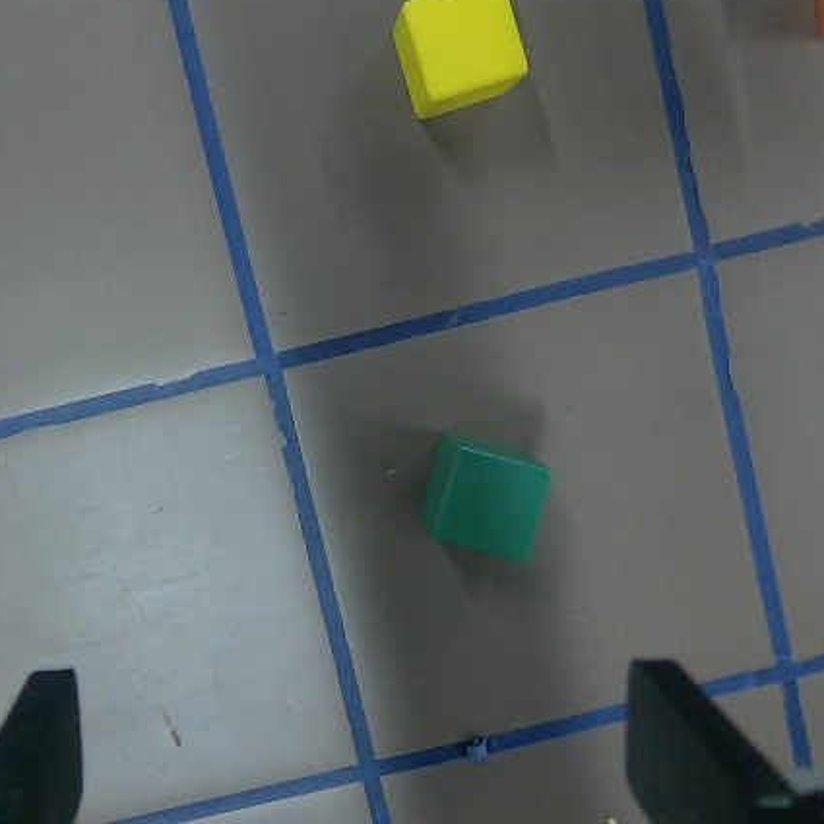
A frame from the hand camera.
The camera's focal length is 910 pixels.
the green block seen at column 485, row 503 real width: 5.8 centimeters
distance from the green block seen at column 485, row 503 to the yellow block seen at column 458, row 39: 22.3 centimeters
